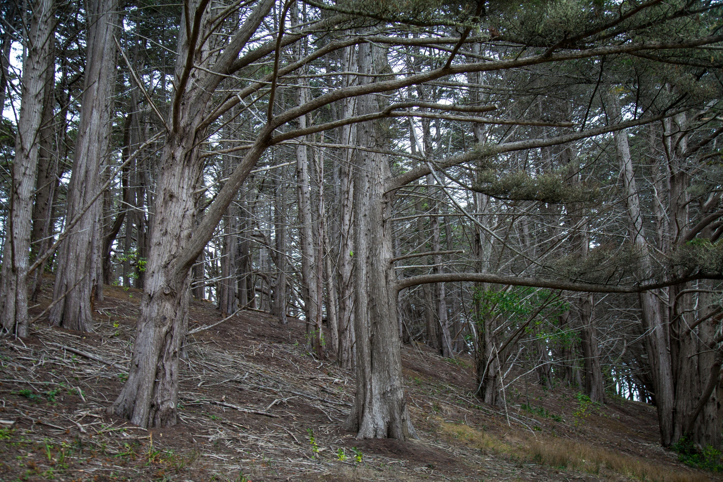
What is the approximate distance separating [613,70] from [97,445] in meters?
6.87

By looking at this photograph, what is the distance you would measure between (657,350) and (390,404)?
9.05 meters

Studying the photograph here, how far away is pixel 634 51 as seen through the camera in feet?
13.7

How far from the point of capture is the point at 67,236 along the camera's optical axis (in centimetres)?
682

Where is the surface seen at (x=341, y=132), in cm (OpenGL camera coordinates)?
(-47, 248, -1068)

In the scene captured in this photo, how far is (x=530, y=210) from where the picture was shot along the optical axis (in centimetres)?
739

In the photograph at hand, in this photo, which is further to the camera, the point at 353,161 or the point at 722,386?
the point at 722,386

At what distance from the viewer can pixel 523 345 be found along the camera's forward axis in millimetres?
13141

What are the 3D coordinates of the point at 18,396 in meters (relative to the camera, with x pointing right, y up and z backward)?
(-3.22, -1.46, -4.39)

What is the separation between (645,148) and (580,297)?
4.64m

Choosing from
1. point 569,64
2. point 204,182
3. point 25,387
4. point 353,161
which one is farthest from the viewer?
point 204,182

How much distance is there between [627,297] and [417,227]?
9.15 m

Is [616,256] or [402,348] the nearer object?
[616,256]

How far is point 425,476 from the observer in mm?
5023

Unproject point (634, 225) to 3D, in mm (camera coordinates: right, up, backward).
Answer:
(6050, 347, -10367)

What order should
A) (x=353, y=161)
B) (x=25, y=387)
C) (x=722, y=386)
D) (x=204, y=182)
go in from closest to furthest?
(x=25, y=387)
(x=353, y=161)
(x=722, y=386)
(x=204, y=182)

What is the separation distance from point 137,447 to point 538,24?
194 inches

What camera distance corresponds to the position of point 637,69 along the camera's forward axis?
5496mm

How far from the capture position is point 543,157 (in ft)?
50.5

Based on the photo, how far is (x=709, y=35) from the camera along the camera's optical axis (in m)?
4.07

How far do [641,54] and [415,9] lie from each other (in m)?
2.31

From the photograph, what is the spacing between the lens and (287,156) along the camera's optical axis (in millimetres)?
13039

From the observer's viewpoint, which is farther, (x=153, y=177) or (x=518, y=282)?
(x=153, y=177)
